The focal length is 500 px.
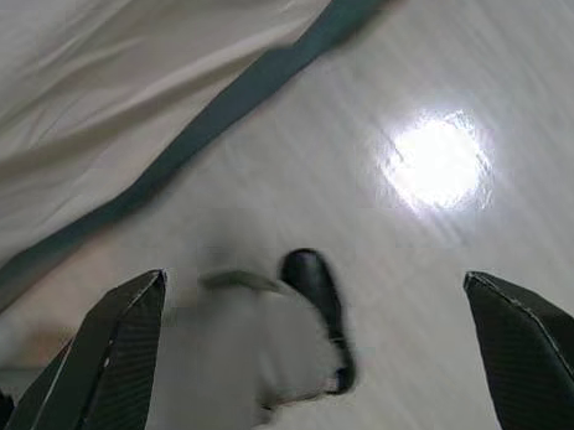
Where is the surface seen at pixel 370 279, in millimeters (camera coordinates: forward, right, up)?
(666, 110, -85)

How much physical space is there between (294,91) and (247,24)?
413mm

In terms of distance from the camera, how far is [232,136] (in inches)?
26.24

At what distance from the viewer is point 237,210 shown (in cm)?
67.9

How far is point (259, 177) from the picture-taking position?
668 millimetres

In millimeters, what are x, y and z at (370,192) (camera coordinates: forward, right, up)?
(660, 108, 29)

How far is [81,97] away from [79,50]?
24 millimetres

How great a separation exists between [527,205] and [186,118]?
0.501m

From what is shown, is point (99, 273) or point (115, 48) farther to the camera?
point (99, 273)

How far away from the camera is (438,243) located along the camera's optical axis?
66.0 centimetres

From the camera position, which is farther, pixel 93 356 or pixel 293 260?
pixel 293 260

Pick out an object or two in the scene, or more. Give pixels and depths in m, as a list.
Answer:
- floor (526, 239): 0.639 m

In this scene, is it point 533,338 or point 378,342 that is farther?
point 378,342

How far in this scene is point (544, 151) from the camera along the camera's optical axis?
2.041 feet

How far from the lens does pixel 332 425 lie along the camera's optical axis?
67.8 cm

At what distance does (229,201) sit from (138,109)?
43.2 cm

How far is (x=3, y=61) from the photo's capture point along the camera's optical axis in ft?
0.597

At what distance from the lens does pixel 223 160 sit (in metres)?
0.669
